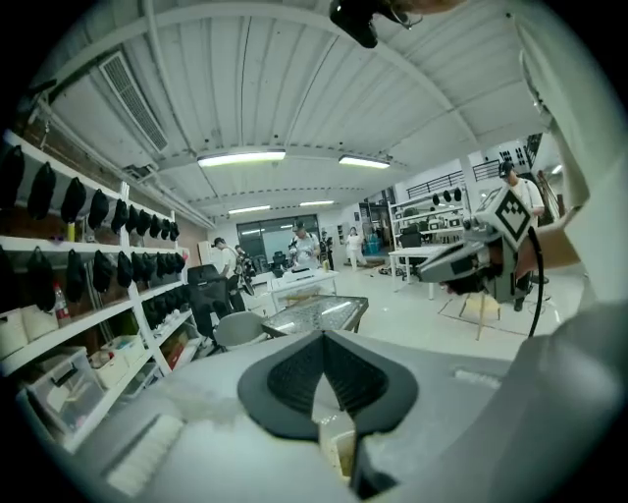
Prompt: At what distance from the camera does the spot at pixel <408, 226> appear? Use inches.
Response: 129.4 in.

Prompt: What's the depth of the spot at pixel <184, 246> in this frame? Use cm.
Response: 287.6 cm.

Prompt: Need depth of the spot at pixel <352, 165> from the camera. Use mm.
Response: 3060 mm.

